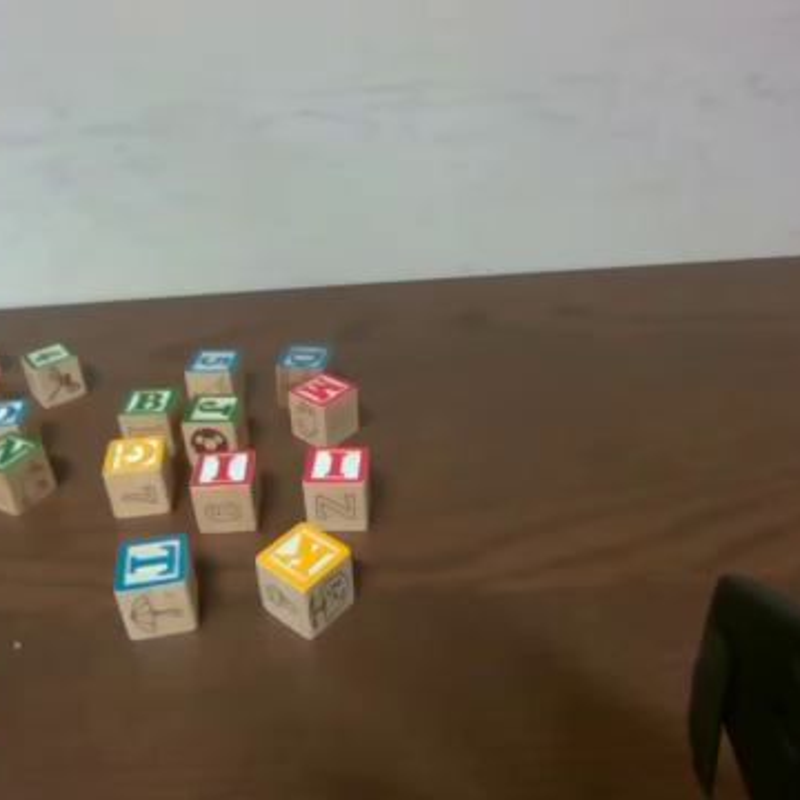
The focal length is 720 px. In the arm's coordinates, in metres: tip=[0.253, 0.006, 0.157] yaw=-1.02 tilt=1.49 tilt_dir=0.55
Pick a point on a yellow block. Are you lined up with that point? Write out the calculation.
Yellow block: pixel (305, 581)
Spot straight below the gripper: below the picture
Gap right in the picture ~ -0.015 m
Gap up in the picture ~ 0.153 m
Picture right, in the arm's axes = (cos(yaw), sin(yaw)) = (cos(-1.02), sin(-1.02)) = (0.523, -0.852)
Picture up, in the arm's axes = (-sin(yaw), cos(yaw)) = (0.852, 0.523)
Move = gap right * picture right + gap up * picture up = -0.015 * (0.523, -0.852) + 0.153 * (0.852, 0.523) = (0.123, 0.093) m
Goal = tip + move = (0.253, 0.006) + (0.123, 0.093) = (0.376, 0.099) m
Length of the move = sqrt(0.123**2 + 0.093**2) = 0.154 m
Lined up (within 0.02 m)? 0.154 >= 0.02, so no
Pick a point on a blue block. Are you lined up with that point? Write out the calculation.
Blue block: pixel (154, 583)
Spot straight below the gripper: below the picture
Gap right in the picture ~ -0.078 m
Gap up in the picture ~ 0.156 m
Picture right, in the arm's axes = (cos(yaw), sin(yaw)) = (cos(-1.02), sin(-1.02)) = (0.523, -0.852)
Picture up, in the arm's axes = (-sin(yaw), cos(yaw)) = (0.852, 0.523)
Move = gap right * picture right + gap up * picture up = -0.078 * (0.523, -0.852) + 0.156 * (0.852, 0.523) = (0.092, 0.148) m
Goal = tip + move = (0.253, 0.006) + (0.092, 0.148) = (0.345, 0.154) m
Length of the move = sqrt(0.092**2 + 0.148**2) = 0.174 m
Lined up (within 0.02 m)? 0.174 >= 0.02, so no
